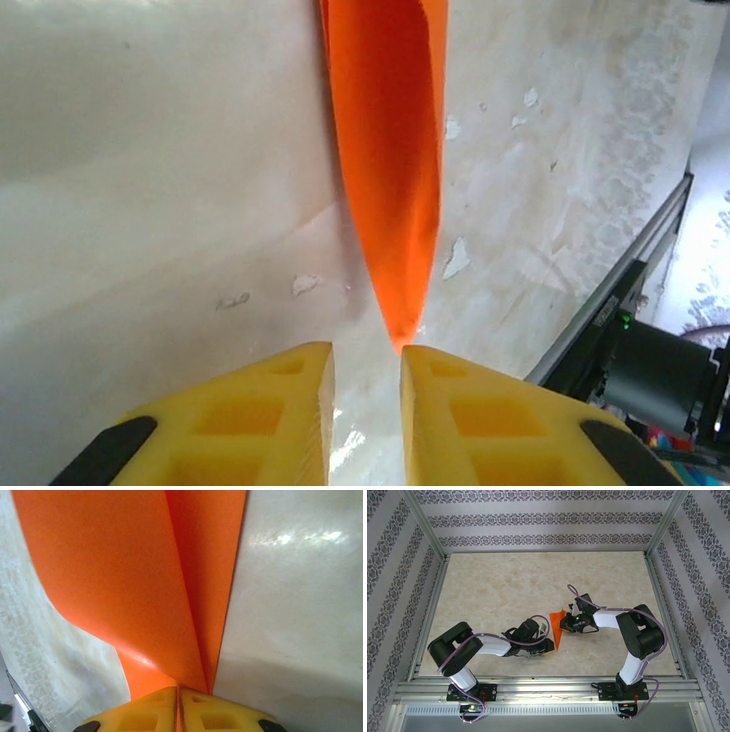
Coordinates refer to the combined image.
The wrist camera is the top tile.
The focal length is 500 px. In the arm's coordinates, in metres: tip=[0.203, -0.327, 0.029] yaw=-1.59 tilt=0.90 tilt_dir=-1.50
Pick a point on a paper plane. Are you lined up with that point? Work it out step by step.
Paper plane: pixel (391, 107)
Where the gripper would land if lowered straight down: (307, 333)
Error right in the picture: about 0.013 m
Error up in the picture: about 0.046 m
Picture right, in the arm's axes = (cos(yaw), sin(yaw)) = (cos(-1.59), sin(-1.59)) = (-0.019, -1.000)
Picture up, in the arm's axes = (-sin(yaw), cos(yaw)) = (1.000, -0.019)
Move = error right * picture right + error up * picture up = 0.013 * (-0.019, -1.000) + 0.046 * (1.000, -0.019) = (0.046, -0.014) m
Goal = tip + move = (0.203, -0.327) + (0.046, -0.014) = (0.249, -0.341) m
Length of the move = sqrt(0.046^2 + (-0.014)^2) = 0.048 m
Lined up (within 0.02 m)? 0.048 >= 0.02, so no
